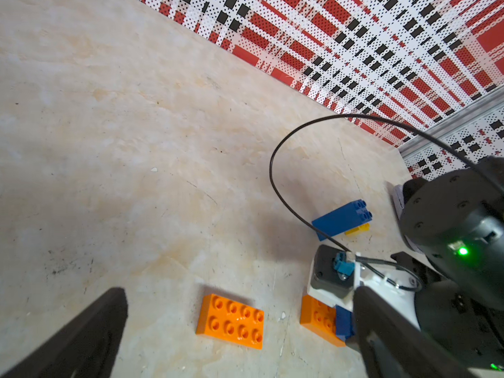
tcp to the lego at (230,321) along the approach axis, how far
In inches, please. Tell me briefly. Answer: 2.9 inches from the fingertips.
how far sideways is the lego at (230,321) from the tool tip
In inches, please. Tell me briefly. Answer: Estimate: 0.3 inches left.
